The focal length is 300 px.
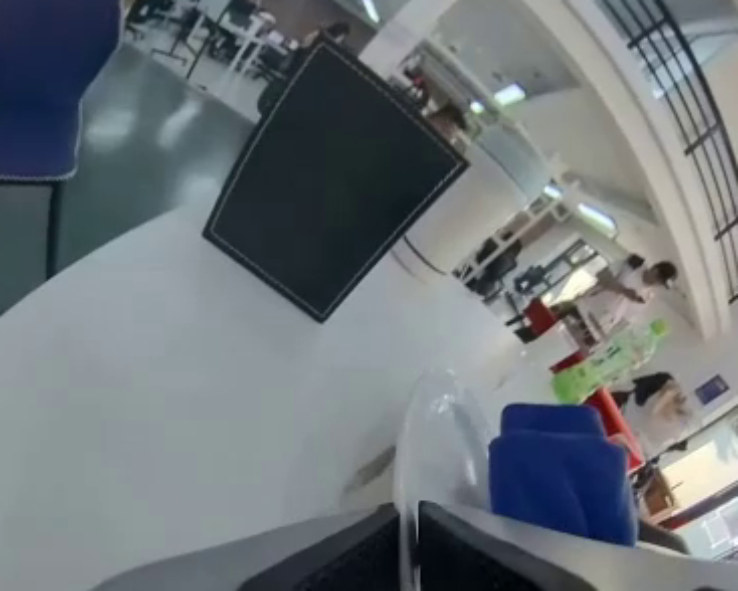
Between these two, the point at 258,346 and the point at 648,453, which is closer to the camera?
the point at 258,346

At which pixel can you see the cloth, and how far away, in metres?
(564,481), 0.109 metres

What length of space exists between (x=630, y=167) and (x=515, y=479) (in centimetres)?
398.4

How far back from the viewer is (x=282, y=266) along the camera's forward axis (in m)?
0.166

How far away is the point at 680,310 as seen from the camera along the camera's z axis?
3446 millimetres

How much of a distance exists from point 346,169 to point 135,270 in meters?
0.106

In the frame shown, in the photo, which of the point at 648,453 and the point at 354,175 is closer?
the point at 354,175

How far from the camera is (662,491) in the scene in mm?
2257

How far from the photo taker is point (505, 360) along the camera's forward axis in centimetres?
37.5

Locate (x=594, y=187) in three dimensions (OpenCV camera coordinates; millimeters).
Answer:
(3360, -1798, 3957)

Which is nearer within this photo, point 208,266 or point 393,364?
point 208,266

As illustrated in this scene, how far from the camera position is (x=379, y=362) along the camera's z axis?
193 mm

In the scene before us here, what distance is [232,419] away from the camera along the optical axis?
4.37 inches

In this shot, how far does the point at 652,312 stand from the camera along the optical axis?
156.05 inches

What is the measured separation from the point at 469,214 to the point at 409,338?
144mm

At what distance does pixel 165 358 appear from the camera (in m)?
0.110

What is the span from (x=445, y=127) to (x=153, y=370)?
6.945ft

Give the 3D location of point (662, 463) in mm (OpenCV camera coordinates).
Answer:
(4013, 2125, 2631)
